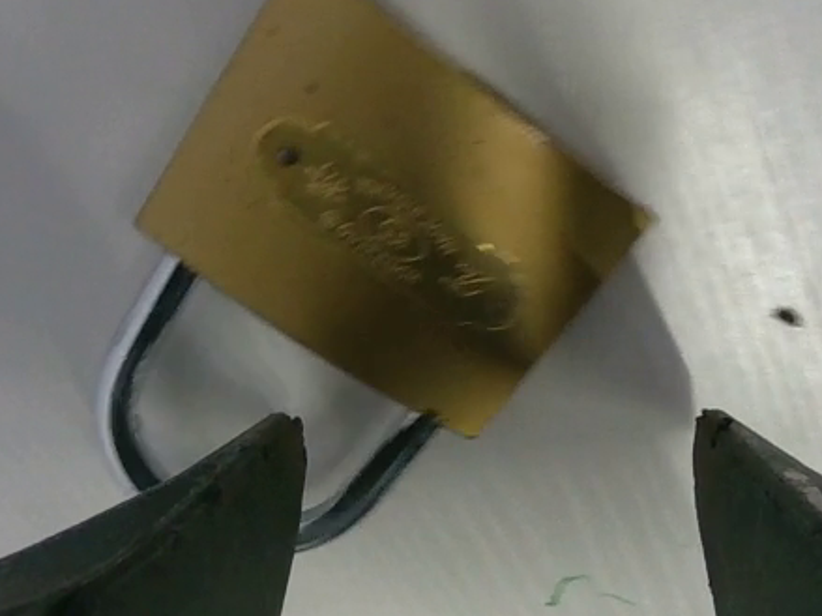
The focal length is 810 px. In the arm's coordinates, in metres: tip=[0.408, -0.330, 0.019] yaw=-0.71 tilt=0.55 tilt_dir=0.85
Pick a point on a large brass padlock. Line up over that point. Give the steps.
Large brass padlock: at (394, 221)
Spot straight below the gripper: (496, 427)
Gap right in the image ≈ -0.016 m
Gap up in the image ≈ 0.039 m
Image right, in the arm's axes = (cos(yaw), sin(yaw)) = (cos(-0.71), sin(-0.71)) = (0.758, -0.652)
Image up, in the arm's axes = (-sin(yaw), cos(yaw)) = (0.652, 0.758)
Move = gap right × image right + gap up × image up = -0.016 × (0.758, -0.652) + 0.039 × (0.652, 0.758) = (0.013, 0.040) m
Target = tip + move = (0.408, -0.330) + (0.013, 0.040) = (0.421, -0.290) m
Distance to move = √(0.013² + 0.040²) = 0.042 m
Lined up already (within 0.02 m)? 0.042 ≥ 0.02, so no
